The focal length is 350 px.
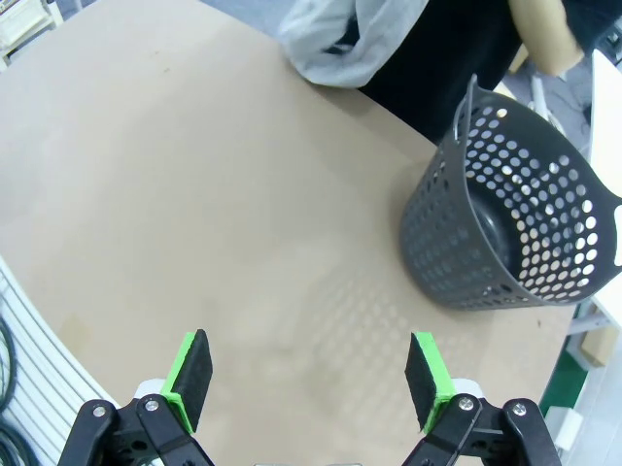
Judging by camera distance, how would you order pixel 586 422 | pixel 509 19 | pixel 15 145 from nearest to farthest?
pixel 509 19 < pixel 15 145 < pixel 586 422

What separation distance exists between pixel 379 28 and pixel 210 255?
0.365 meters

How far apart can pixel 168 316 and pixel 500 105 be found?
46.5 centimetres

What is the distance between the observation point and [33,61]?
486 mm

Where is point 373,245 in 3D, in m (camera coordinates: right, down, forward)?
(0.083, 0.005, 0.469)

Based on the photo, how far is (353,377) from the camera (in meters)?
0.409

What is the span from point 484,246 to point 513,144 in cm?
20.9

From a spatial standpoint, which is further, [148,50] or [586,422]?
[586,422]

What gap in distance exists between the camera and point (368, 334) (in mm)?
430

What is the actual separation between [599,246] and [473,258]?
0.660ft

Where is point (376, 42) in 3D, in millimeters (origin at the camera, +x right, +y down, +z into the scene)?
(87, -266, 413)

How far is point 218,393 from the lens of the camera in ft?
1.237

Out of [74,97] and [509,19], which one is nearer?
[509,19]

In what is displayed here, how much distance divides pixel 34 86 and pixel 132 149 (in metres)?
0.303

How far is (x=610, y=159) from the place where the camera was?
683 mm

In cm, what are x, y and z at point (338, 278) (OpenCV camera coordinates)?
(3.4, 4.7, 44.7)

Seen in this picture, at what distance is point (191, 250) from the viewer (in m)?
0.426

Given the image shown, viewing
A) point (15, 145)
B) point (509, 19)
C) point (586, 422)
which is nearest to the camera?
point (509, 19)

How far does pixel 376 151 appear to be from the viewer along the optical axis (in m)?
0.521

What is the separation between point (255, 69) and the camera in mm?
540

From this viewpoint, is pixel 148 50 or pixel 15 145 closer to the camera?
pixel 15 145

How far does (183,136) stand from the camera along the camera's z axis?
0.477m

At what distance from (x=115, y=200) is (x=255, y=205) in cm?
19.7
